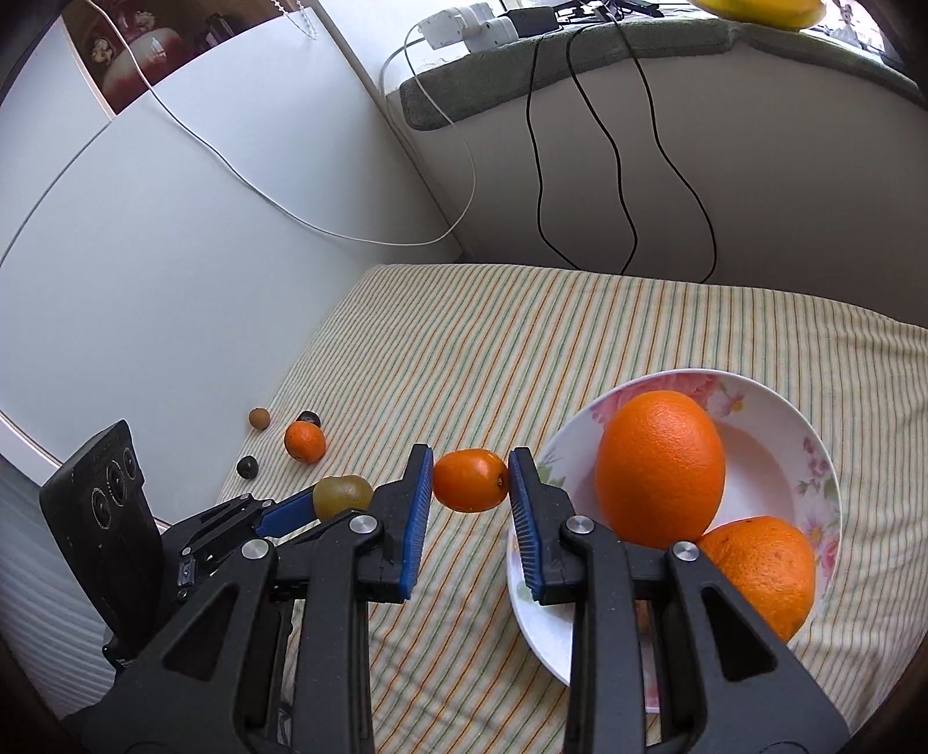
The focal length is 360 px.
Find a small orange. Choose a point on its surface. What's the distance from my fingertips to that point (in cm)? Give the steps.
Where the fingertips would meet: at (469, 464), depth ~ 12.9 cm
Small orange: at (470, 480), depth ~ 11.7 cm
Ahead = object depth - fingertip depth = 11.7 - 12.9 = -1.2 cm
Right of the fingertips ~ 0.0 cm
Down from the fingertips ~ 0.3 cm
Distance = sqrt(ahead**2 + right**2 + down**2) = sqrt((-1.2)**2 + 0.0**2 + 0.3**2) = 1.2 cm
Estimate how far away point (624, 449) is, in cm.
13.6
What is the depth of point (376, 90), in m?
0.395
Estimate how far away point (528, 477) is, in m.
0.102
